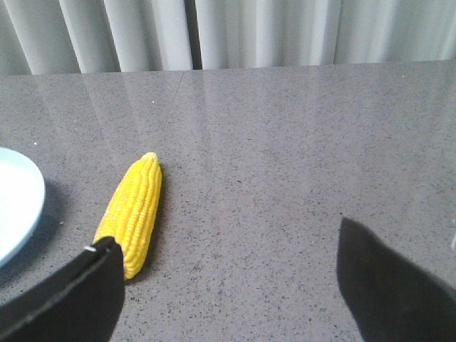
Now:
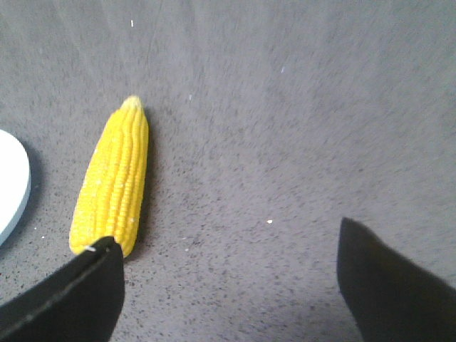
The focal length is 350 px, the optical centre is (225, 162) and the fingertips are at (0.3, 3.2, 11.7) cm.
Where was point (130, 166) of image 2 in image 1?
[146, 200]
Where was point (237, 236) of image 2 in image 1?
[233, 263]
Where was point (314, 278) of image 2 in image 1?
[299, 297]
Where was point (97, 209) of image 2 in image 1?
[116, 228]
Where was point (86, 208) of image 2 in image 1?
[107, 228]
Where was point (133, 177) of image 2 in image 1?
[147, 209]
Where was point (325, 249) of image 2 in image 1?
[310, 275]
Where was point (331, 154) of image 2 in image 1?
[316, 200]
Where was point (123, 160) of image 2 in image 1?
[140, 195]
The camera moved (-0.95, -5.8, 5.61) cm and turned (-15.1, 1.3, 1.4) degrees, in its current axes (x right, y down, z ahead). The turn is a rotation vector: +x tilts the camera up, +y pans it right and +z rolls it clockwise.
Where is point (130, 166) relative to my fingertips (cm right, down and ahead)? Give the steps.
Match in image 1: (146, 200)
Lens distortion: small
With the camera's turn undone = (146, 200) rotated by (15.1, -1.3, -1.4) degrees = (137, 109)
Shift in y = 109 - 166 = -57 px
Pixels from centre = 109 - 162 = -53 px
Depth = (focal length · move down - pixels from centre · move ahead) / shift = (350 · (-5.8) - (-53) · 5.61) / (-57) = (-2030 - (-297.33)) / (-57) = -1732.67 / (-57) = 30.4 cm
Right of the camera = (x - centre x) · depth / focal length = (130 - 225) · 30.4 / 350 = -8.3 cm
Down from the camera = (y - centre y) · depth / focal length = (166 - 162) · 30.4 / 350 = 0.3 cm
Offset = (right, down, depth) - fingertips = (-8.3, 0.3, 30.4) - (0.3, 3.2, 11.7) = (-8.6, -2.9, 18.7) cm
If I closed now, would that point be between the fingertips? no
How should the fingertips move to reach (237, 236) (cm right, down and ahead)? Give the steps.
Match in image 1: (233, 263)
Lens distortion: small
With the camera's turn undone = (233, 263) rotated by (15.1, -1.3, -1.4) degrees = (226, 168)
Shift in y = 168 - 236 = -68 px
Pixels from centre = 168 - 162 = 6 px
Depth = (focal length · move down - pixels from centre · move ahead) / shift = (350 · (-5.8) - 6 · 5.61) / (-68) = (-2030 - 33.66) / (-68) = -2063.66 / (-68) = 30.3 cm
Right of the camera = (x - centre x) · depth / focal length = (237 - 225) · 30.3 / 350 = 1.0 cm
Down from the camera = (y - centre y) · depth / focal length = (236 - 162) · 30.3 / 350 = 6.4 cm
Offset = (right, down, depth) - fingertips = (1.0, 6.4, 30.3) - (0.3, 3.2, 11.7) = (0.7, 3.2, 18.6) cm
If I closed now, would that point be between the fingertips? no
